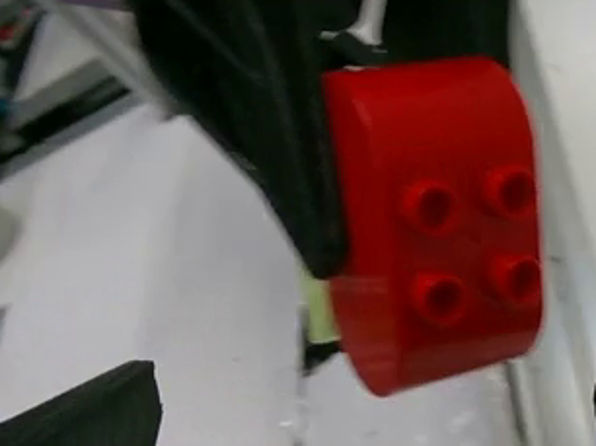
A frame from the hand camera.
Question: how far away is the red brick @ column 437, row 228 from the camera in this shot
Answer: 13 cm, roughly.

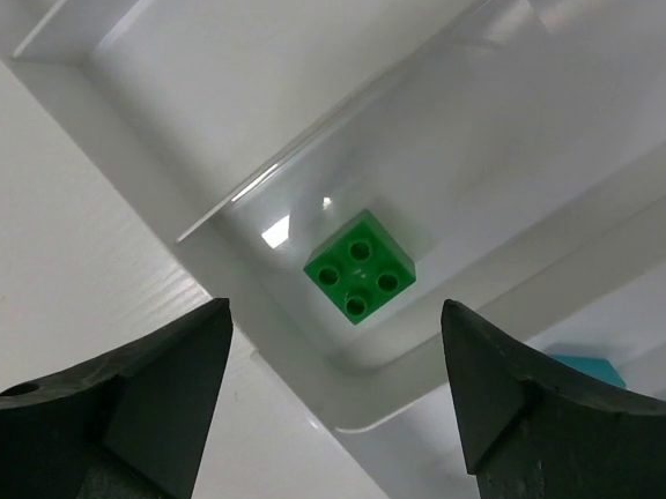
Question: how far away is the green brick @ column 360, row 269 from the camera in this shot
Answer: 17 cm, roughly.

